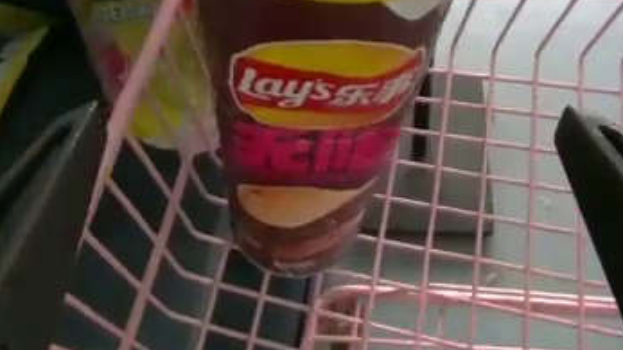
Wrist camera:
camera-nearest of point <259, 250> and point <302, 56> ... Point <302, 56>.
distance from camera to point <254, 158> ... 7.1 inches.
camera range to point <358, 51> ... 5.0 inches.
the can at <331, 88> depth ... 5.5 inches.
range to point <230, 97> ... 6.2 inches.
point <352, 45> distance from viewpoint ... 4.9 inches.
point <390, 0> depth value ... 4.4 inches.
